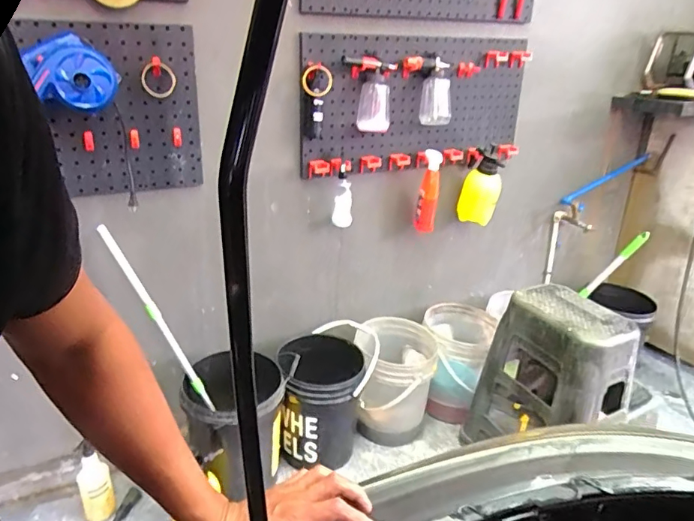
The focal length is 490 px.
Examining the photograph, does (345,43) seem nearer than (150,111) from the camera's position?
No

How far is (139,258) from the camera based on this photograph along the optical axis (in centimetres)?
170.4

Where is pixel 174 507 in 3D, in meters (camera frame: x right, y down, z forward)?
(-0.165, 0.234, 0.474)

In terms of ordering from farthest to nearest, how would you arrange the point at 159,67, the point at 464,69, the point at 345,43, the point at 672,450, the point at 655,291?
the point at 655,291 → the point at 464,69 → the point at 345,43 → the point at 159,67 → the point at 672,450

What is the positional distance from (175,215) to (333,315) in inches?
27.48

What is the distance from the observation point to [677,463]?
0.543 metres

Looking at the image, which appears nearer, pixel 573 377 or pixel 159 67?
pixel 159 67

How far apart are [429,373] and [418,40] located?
1.163 meters

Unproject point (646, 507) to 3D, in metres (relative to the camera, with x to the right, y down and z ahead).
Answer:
(0.305, 0.252, 0.527)

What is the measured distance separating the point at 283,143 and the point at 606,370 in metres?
1.235

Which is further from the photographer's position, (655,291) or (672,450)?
(655,291)

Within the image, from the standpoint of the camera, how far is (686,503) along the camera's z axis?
1.691 ft

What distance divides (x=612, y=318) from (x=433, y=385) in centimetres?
78.4

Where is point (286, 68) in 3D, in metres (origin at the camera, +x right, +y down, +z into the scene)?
(-0.188, -0.600, 1.501)

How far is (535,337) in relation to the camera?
161.6 cm

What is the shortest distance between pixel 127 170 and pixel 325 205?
0.664 m

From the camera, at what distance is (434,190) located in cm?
187.3

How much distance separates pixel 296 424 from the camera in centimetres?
170.3

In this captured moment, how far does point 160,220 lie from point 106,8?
26.90 inches

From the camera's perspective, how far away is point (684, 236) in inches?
90.89

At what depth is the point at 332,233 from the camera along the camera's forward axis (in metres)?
1.797

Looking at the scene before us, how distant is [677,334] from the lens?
2.465 metres

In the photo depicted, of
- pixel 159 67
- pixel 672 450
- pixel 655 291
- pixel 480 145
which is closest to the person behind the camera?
pixel 672 450
